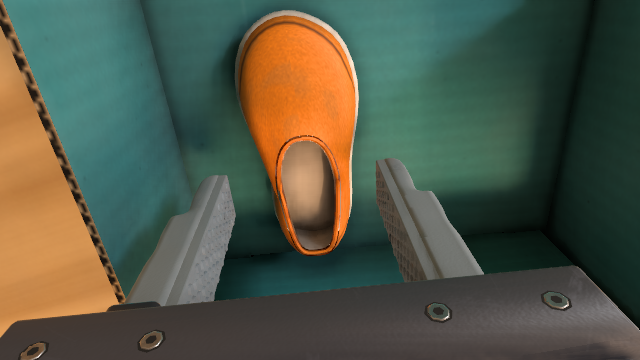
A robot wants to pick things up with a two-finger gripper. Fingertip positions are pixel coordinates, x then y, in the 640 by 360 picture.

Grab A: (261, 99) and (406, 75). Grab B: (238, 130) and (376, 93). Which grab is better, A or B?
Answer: B

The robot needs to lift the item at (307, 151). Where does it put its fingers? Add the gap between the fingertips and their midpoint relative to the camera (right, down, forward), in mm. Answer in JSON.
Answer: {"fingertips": [[239, 153], [387, 112]], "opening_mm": 72, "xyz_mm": [-4, -22, 184]}

